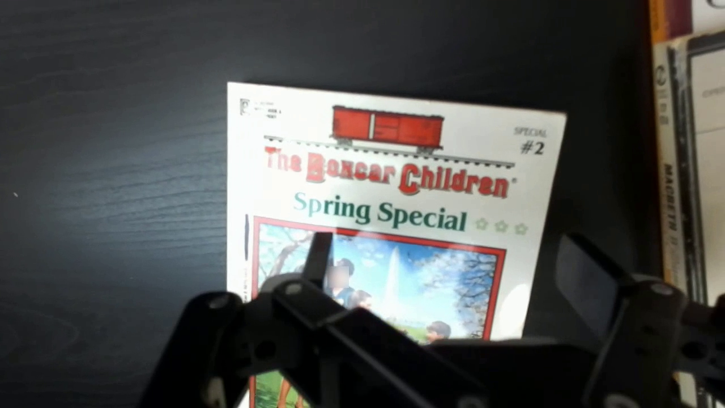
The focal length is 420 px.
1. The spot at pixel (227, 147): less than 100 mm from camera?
no
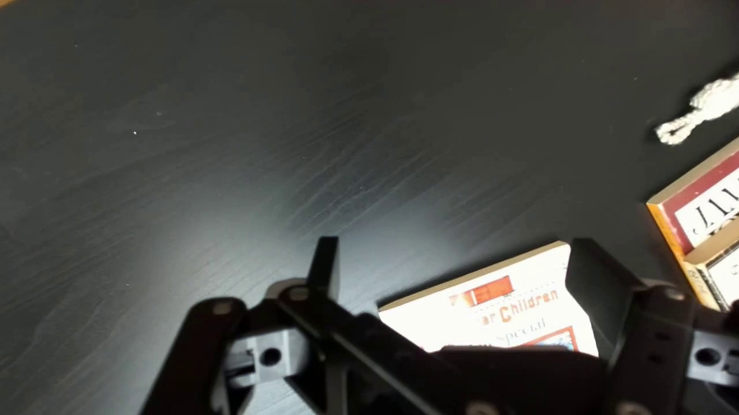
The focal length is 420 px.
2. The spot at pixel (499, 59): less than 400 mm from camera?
yes
